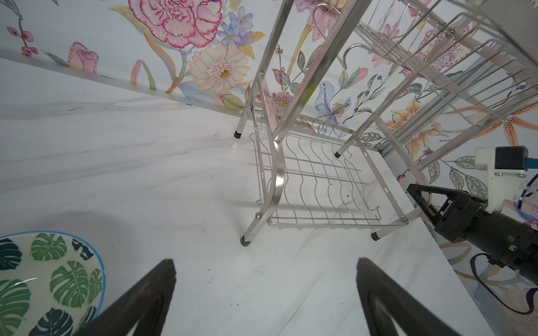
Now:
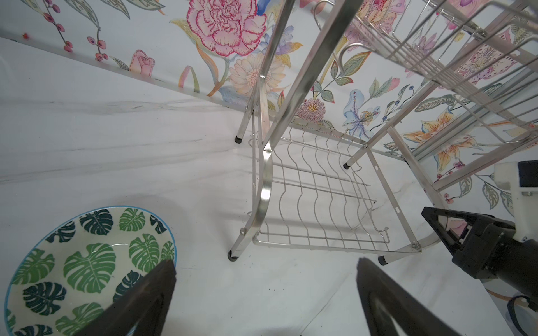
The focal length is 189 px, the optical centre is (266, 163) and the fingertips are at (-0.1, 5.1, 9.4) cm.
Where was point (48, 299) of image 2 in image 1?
out of view
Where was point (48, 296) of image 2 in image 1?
out of view
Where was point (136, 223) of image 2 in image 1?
[55, 250]
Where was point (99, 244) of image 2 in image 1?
[5, 281]
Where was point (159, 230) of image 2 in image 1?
[85, 256]
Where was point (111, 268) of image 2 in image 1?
[23, 308]
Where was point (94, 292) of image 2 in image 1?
out of view
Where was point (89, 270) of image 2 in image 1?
out of view
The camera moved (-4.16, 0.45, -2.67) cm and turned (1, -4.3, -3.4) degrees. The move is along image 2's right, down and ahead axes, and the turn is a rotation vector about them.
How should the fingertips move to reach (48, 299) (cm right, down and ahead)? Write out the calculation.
Same point in image 1: out of view, so can't triangulate
Depth: about 17.5 cm
Right of the camera: about -20.2 cm
Down from the camera: about 11.8 cm
Offset = (right, down, depth) - fingertips = (-20.2, 11.8, 17.5) - (-0.1, 5.1, 9.4) = (-20.1, 6.7, 8.1) cm
Is that point where the fingertips would close? no
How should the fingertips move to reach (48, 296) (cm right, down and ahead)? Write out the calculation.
Same point in image 1: out of view, so can't triangulate
Depth: about 17.6 cm
Right of the camera: about -20.4 cm
Down from the camera: about 11.6 cm
Offset = (right, down, depth) - fingertips = (-20.4, 11.6, 17.6) - (-0.1, 5.1, 9.4) = (-20.3, 6.5, 8.2) cm
Is that point where the fingertips would close? no
